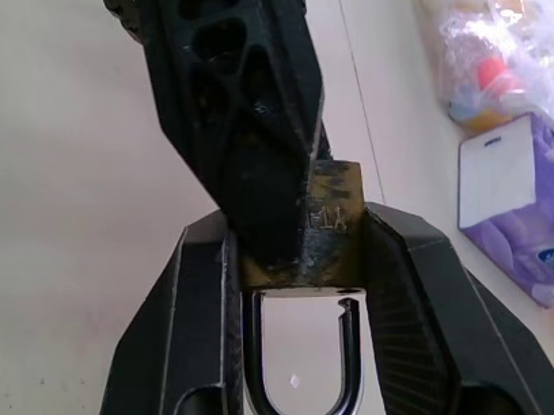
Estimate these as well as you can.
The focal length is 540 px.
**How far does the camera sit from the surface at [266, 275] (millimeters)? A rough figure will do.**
87 millimetres

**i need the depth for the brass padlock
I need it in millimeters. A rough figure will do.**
92 millimetres

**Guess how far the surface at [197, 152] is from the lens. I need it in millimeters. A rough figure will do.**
86 millimetres

